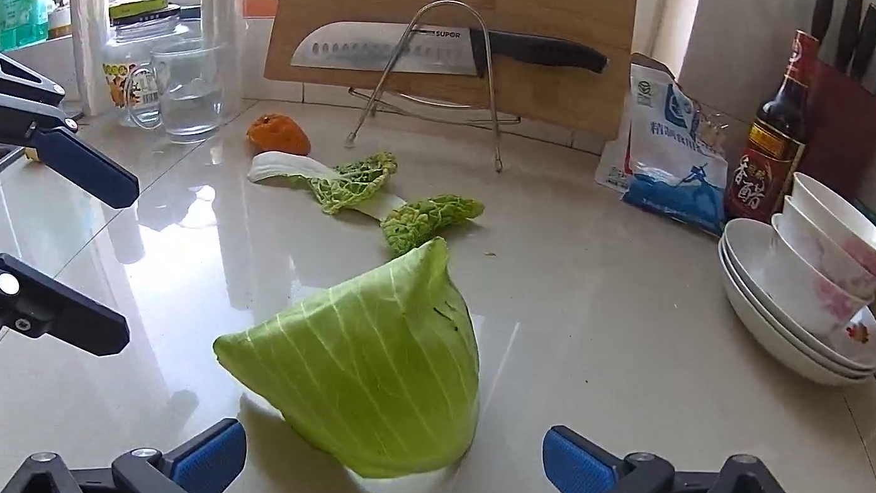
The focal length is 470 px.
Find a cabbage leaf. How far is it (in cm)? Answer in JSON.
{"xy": [367, 370], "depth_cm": 15.3}
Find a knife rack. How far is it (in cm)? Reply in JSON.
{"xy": [489, 58], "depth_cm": 37.2}
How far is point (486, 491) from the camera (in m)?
0.186
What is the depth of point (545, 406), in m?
0.223
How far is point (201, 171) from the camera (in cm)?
37.3
